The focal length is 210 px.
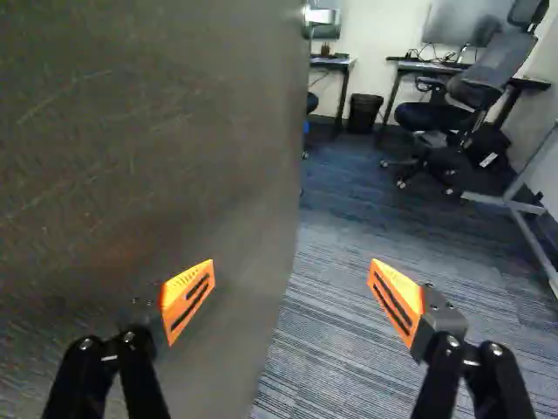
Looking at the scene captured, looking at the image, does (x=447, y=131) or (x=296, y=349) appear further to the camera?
(x=447, y=131)

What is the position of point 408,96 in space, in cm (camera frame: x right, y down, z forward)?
(139.0, -137.9, 234.6)

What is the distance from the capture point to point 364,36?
2.198 m

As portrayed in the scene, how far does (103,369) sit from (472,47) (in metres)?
3.079

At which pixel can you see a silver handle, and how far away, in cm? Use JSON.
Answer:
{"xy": [320, 16], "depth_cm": 43.3}

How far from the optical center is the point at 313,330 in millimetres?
893

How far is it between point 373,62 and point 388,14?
16.04 inches

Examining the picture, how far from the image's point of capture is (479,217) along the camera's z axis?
145.0 cm

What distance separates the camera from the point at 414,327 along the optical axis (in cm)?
11.9

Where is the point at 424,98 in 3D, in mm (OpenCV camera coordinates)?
(1536, -1331, 2292)

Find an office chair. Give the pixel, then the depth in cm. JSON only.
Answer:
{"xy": [470, 87], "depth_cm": 129.7}

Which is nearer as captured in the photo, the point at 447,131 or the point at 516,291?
the point at 516,291

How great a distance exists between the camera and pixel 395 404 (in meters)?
0.709

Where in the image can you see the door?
(149, 130)

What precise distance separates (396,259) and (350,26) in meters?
2.500

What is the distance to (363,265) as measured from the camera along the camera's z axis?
114.2 cm

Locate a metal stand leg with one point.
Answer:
(527,236)

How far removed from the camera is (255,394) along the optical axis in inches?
28.43

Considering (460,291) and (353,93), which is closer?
(460,291)

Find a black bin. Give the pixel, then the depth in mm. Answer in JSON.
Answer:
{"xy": [365, 113], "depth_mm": 2450}

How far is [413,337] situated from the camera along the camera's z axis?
120 mm

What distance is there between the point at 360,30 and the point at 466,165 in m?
1.788
